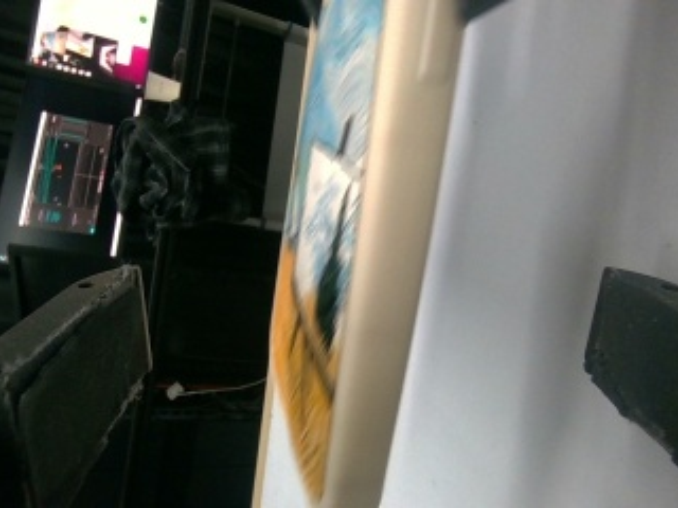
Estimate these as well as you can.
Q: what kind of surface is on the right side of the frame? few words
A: Plain, pale grey-white surface
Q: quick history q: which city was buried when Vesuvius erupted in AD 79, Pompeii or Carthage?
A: Pompeii was buried by the eruption of Vesuvius in AD 79.
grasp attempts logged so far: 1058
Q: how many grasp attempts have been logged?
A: 1058 grasp attempts have been logged so far.
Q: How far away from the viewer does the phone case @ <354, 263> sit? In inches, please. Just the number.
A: 3.0
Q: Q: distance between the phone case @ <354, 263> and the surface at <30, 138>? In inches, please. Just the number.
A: 68.6
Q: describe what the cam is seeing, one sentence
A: A cream-edged item with a blue and yellow painted design is seen edge-on between two dark gripper jaws, against a pale surface, with lit screens and a plaid cloth in the dim background.
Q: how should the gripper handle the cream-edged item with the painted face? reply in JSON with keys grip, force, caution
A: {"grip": "close the jaws on opposite edges", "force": "gentle", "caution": "avoid scraping the painted face"}
